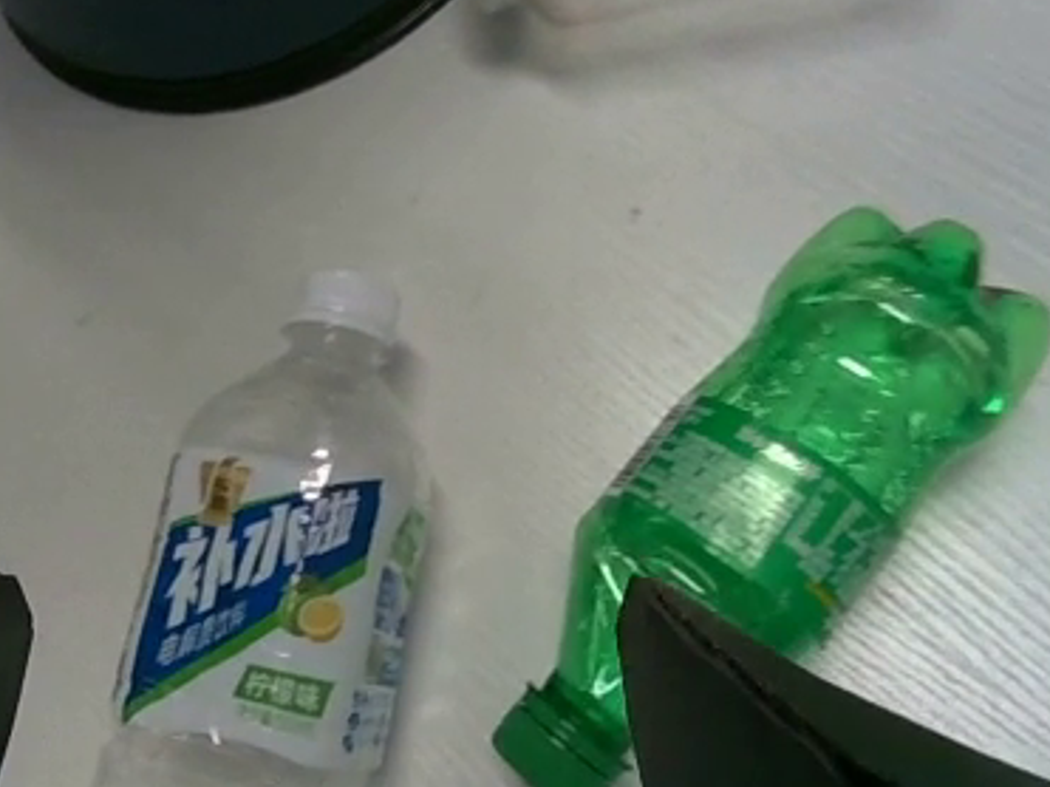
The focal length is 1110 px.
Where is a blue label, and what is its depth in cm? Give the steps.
Location: (227, 578)
Edge pixels: (140, 625), (378, 483)
Span in pixels = √((378 - 140)² + (625 - 483)²) = 277 px
Real span ≈ 6.9 cm
Depth = focal length × real span / span in pixels = 1110 × 6.9 / 277 = 27.6 cm
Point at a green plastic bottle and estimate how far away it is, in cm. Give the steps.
Location: (774, 491)
Edge pixels: (530, 783), (977, 242)
Span in pixels = √((977 - 530)² + (783 - 242)²) = 702 px
Real span ≈ 15.9 cm
Depth = focal length × real span / span in pixels = 1110 × 15.9 / 702 = 25.1 cm
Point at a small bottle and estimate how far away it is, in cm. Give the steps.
Location: (264, 663)
Edge pixels: (132, 632), (399, 683)
Span in pixels = √((399 - 132)² + (683 - 632)²) = 272 px
Real span ≈ 6.9 cm
Depth = focal length × real span / span in pixels = 1110 × 6.9 / 272 = 28.2 cm
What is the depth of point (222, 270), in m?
0.37
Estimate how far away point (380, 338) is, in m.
0.31
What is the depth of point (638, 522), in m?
0.25
